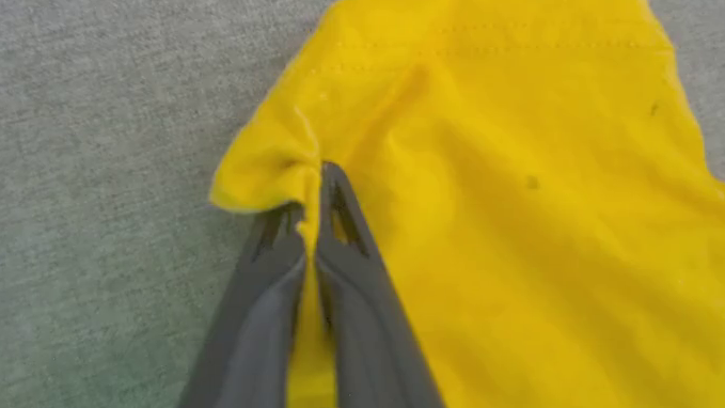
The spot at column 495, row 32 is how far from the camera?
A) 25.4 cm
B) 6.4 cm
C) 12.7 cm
C
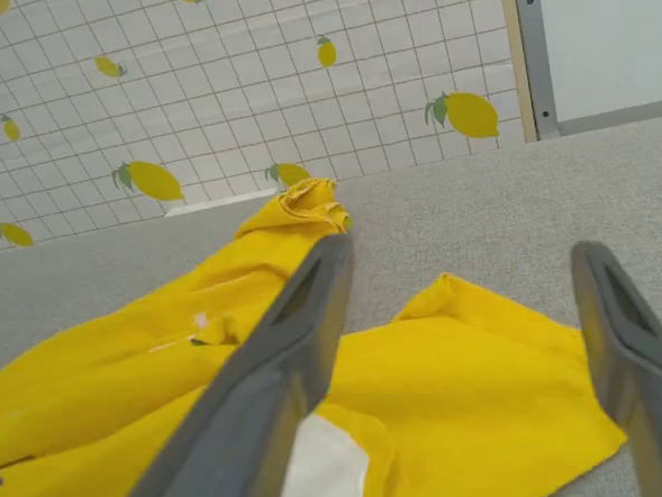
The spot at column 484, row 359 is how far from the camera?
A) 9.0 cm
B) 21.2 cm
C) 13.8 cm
B
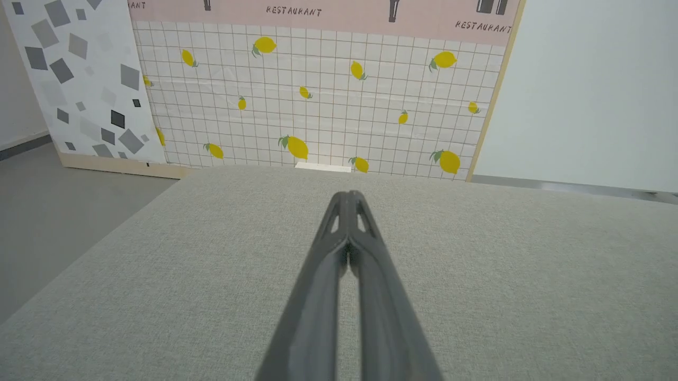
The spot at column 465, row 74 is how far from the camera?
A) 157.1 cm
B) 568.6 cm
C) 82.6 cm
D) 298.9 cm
C
